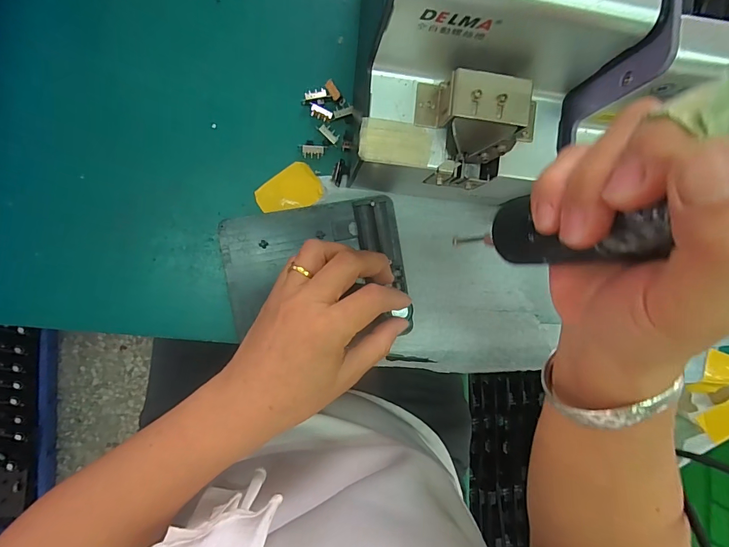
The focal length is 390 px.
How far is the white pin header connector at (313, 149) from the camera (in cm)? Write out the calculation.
Endpoints: (299, 148), (327, 148)
True span ≈ 2.1 cm
Span in the image = 327 - 299 = 28 px
Distance = focal length × true span / span in the image = 390 × 2.1 / 28 = 29.2 cm
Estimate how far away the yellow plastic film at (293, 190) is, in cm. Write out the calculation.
Endpoints: (262, 212), (315, 174)
True span ≈ 5.0 cm
Span in the image = √((315 - 262)² + (212 - 174)²) = 65 px
Distance = focal length × true span / span in the image = 390 × 5.0 / 65 = 30.0 cm
